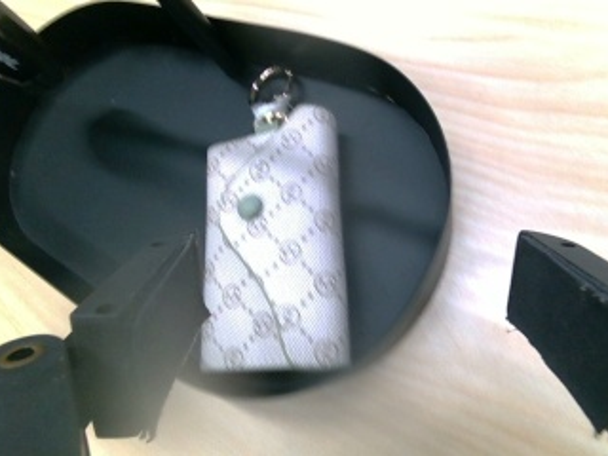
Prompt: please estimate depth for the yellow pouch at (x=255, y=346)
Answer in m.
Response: I can't spot any yellow pouch.

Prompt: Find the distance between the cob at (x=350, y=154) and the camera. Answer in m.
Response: I don't see the cob anywhere in the frame.

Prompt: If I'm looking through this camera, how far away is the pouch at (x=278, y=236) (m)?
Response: 0.158 metres

